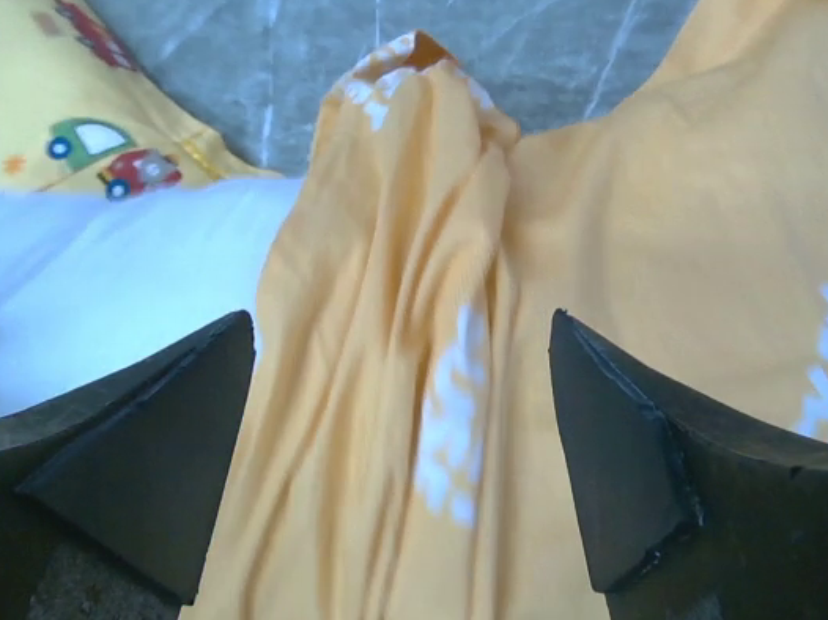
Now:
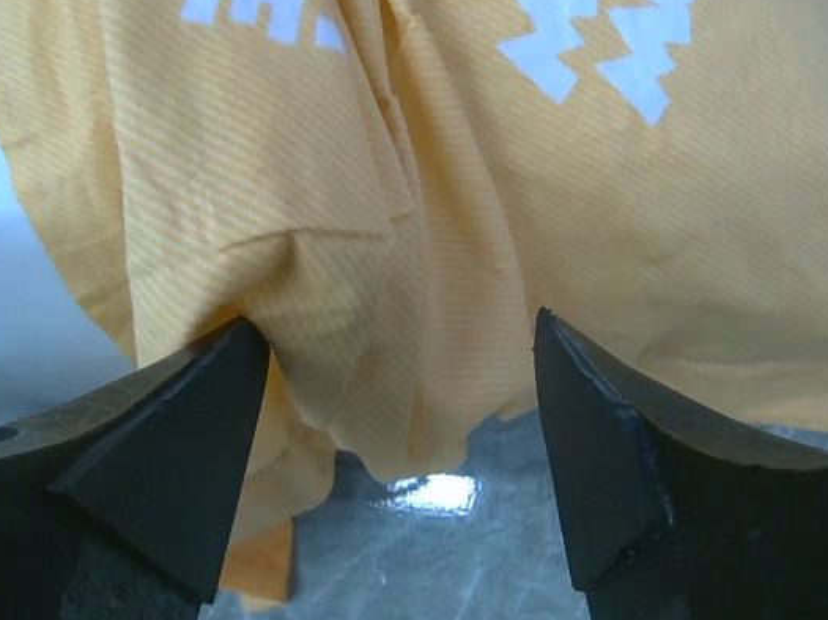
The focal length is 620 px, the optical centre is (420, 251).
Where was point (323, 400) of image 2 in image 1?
out of view
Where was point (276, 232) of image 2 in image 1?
out of view
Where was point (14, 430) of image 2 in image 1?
on the gripper
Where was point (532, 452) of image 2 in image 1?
out of view
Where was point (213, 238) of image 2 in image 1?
out of view
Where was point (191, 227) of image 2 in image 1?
out of view
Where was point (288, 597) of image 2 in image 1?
out of view
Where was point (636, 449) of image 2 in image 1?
on the gripper
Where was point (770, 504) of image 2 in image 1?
on the gripper
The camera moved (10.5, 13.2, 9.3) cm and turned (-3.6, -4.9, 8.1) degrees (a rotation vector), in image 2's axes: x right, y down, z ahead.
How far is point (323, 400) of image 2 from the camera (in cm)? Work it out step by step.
In image 1: out of view, so can't triangulate
Estimated depth ~ 14.8 cm
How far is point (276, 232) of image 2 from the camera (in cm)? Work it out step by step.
In image 1: out of view, so can't triangulate
Estimated depth ~ 11.8 cm
